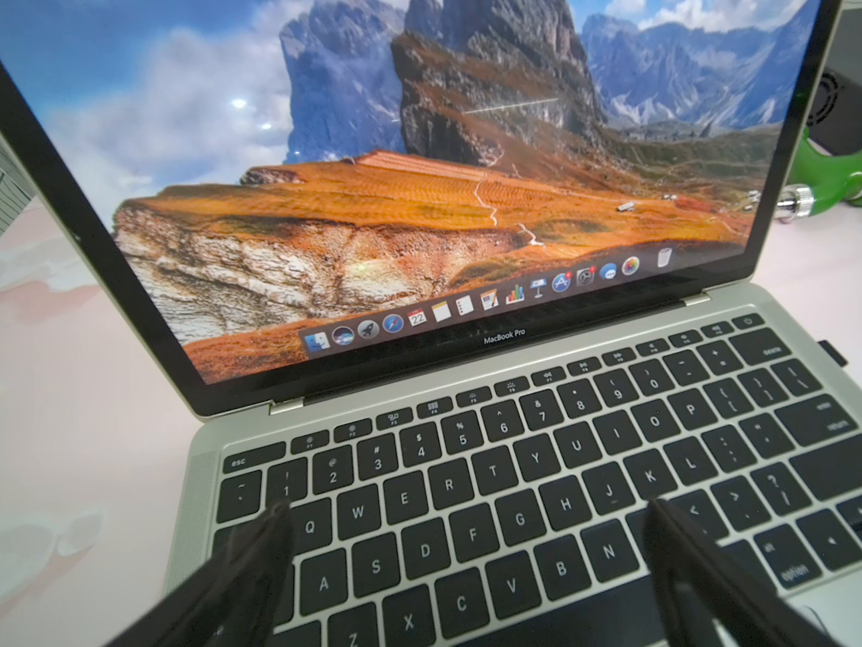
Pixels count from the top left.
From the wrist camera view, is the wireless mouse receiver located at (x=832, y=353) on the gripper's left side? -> no
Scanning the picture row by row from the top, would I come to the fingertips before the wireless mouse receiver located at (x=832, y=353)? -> no
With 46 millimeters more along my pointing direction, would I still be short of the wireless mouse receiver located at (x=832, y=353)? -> yes
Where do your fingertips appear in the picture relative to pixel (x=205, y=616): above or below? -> above
